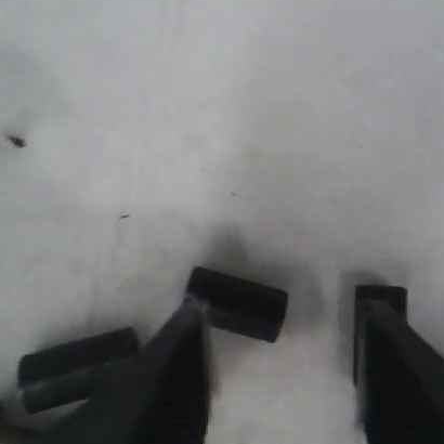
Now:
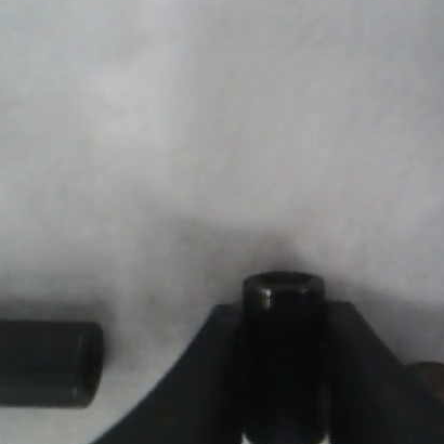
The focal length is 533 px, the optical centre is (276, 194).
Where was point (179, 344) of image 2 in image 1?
[328, 324]
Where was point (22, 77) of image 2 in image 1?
[277, 144]
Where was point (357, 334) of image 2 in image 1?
on the gripper
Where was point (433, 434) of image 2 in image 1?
on the gripper
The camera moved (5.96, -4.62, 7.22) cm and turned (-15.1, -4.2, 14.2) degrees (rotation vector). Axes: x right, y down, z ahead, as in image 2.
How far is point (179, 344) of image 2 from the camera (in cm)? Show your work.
In image 1: (328, 324)
Lens distortion: small
Without the rotation = (328, 324) rotated by (15.1, 4.2, -14.2) degrees = (379, 162)
Disparity in x = 379 - 179 = 200 px
Pixels from centre = 379 - 276 = 103 px
Depth = (focal length * move right - pixels from centre * move ahead) / disparity = (533 * 5.96 - 103 * 7.22) / 200 = (3176.68 - 743.66) / 200 = 2433.02 / 200 = 12.2 cm
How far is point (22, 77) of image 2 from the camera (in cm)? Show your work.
In image 1: (277, 144)
Lens distortion: small
Without the rotation = (277, 144) rotated by (15.1, 4.2, -14.2) degrees = (286, -7)
Disparity in x = 286 - 22 = 264 px
Pixels from centre = 286 - 276 = 10 px
Depth = (focal length * move right - pixels from centre * move ahead) / disparity = (533 * 5.96 - 10 * 7.22) / 264 = (3176.68 - 72.2) / 264 = 3104.48 / 264 = 11.8 cm
